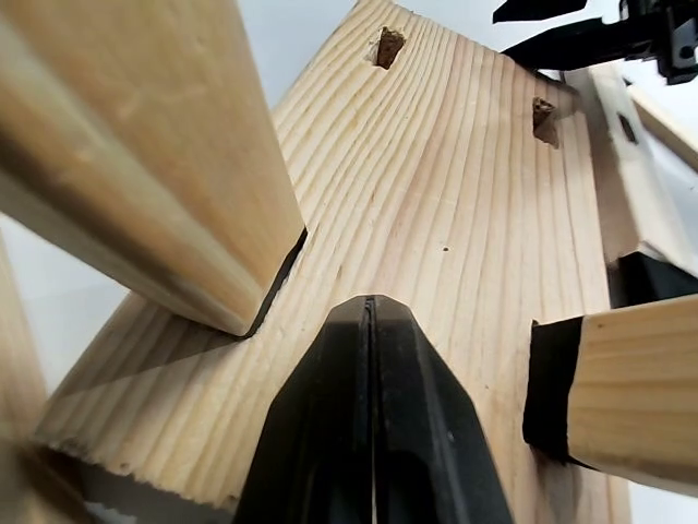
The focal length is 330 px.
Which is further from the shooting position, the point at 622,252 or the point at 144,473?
the point at 622,252

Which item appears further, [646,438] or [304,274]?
[304,274]

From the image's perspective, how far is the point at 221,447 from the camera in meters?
0.08

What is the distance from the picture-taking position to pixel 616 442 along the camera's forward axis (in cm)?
7.7

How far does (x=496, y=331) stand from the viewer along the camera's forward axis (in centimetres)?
11.0

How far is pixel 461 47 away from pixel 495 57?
2.3 cm

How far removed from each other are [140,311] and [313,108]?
0.327 feet

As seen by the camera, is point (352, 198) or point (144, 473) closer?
point (144, 473)

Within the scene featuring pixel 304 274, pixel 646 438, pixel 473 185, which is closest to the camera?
pixel 646 438

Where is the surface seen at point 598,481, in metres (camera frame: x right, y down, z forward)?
(0.068, 0.057, 0.095)

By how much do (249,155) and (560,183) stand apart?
0.14 metres

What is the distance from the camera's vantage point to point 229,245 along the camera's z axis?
71 millimetres

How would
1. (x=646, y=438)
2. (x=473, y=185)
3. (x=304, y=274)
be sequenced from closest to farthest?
(x=646, y=438)
(x=304, y=274)
(x=473, y=185)

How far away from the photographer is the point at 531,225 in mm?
139

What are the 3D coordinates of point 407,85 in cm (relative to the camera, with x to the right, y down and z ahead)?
(2.2, -9.4, 15.8)

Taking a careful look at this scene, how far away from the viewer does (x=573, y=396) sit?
90 millimetres

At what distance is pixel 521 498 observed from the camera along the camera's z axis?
0.293ft

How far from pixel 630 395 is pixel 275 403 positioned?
8.3cm

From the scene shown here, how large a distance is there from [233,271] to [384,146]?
9.3 cm

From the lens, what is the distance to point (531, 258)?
5.14 inches

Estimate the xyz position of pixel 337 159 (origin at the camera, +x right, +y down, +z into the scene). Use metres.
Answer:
(-0.009, -0.048, 0.129)

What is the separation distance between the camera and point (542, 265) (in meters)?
0.13

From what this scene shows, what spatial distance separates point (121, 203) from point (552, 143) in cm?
19.0
